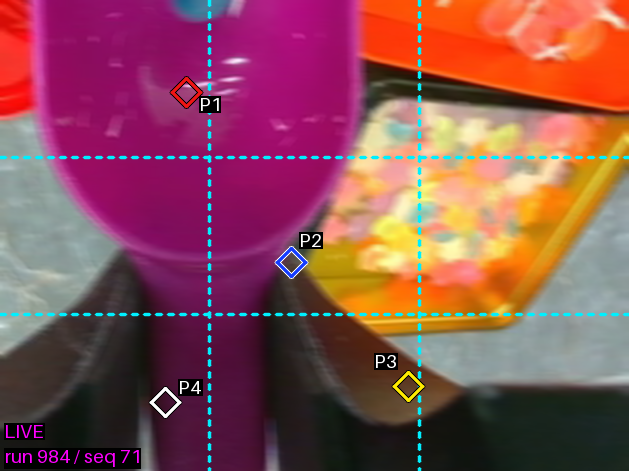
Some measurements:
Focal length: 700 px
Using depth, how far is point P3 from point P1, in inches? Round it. 3 in
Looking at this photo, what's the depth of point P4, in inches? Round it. 5 in
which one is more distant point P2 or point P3 point P2
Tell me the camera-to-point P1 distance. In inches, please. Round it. 5 in
